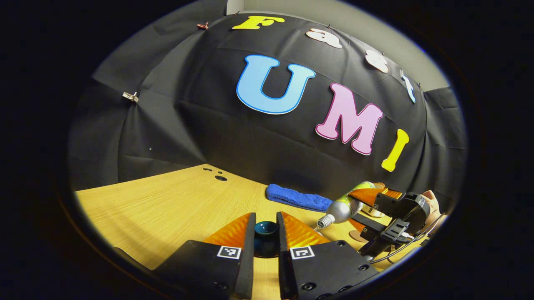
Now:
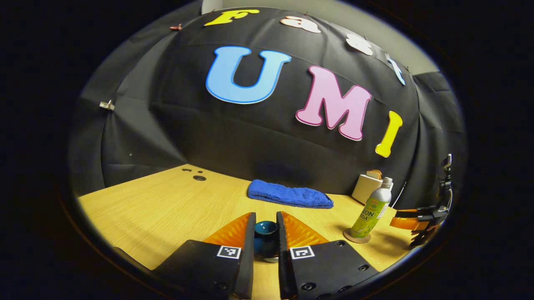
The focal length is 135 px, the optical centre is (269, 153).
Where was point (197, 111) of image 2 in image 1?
[225, 115]
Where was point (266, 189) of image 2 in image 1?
[282, 193]
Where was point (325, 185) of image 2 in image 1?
[334, 193]
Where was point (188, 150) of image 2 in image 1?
[209, 150]
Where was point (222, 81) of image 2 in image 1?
[252, 90]
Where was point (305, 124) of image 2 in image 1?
[322, 137]
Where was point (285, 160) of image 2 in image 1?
[301, 168]
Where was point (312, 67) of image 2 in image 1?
[333, 84]
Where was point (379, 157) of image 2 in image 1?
[384, 171]
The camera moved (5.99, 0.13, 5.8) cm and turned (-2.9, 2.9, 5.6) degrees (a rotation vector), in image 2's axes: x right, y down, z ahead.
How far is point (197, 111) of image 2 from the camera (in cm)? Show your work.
Match in image 1: (225, 115)
Lens distortion: too large to triangulate
Estimated depth ~ 52.8 cm
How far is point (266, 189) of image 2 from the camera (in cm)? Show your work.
Match in image 1: (282, 193)
Lens distortion: too large to triangulate
Estimated depth ~ 51.8 cm
